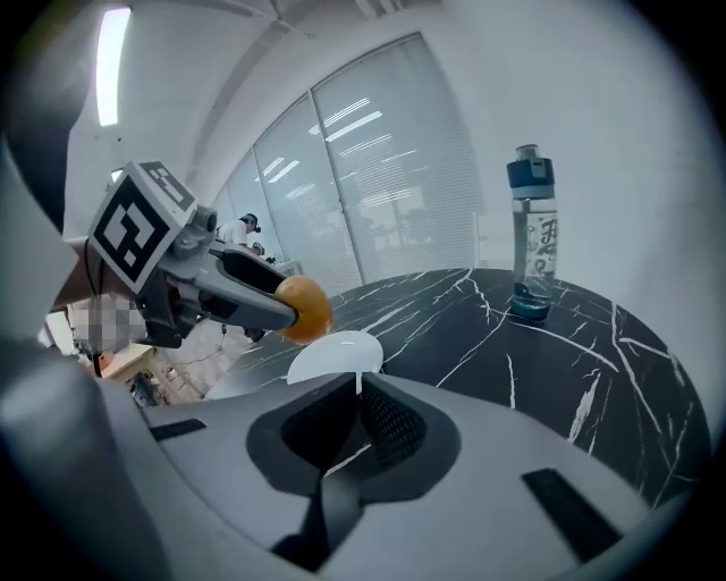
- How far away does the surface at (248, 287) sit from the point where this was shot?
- ~134 millimetres
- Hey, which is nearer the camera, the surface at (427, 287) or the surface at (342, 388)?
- the surface at (342, 388)
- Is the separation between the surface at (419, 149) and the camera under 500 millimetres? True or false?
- false
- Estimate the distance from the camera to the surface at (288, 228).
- ~1870 millimetres
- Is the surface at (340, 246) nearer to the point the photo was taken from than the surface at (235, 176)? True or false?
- true
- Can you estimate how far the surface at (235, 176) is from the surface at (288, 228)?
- ~1452 millimetres
